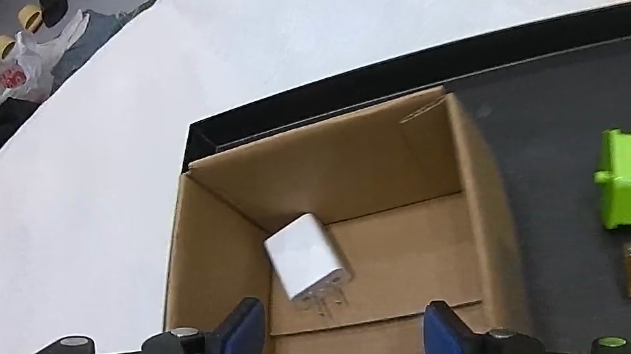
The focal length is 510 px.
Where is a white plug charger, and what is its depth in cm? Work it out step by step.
Pixel: (308, 263)
Edge pixels: (285, 225), (324, 294)
Size in the image = √((324 - 285)² + (294 - 225)²) = 79 px
Actual size ≈ 4.5 cm
Distance from the camera = focal length · actual size / size in the image = 510 · 4.5 / 79 = 29.1 cm
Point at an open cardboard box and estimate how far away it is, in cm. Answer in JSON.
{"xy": [219, 175], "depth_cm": 25.9}
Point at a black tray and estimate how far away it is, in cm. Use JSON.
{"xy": [568, 80], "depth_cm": 28.9}
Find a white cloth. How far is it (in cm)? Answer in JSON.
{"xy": [261, 11], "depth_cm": 42.7}
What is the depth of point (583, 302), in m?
0.238
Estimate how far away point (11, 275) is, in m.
0.430
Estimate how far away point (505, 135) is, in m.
0.292
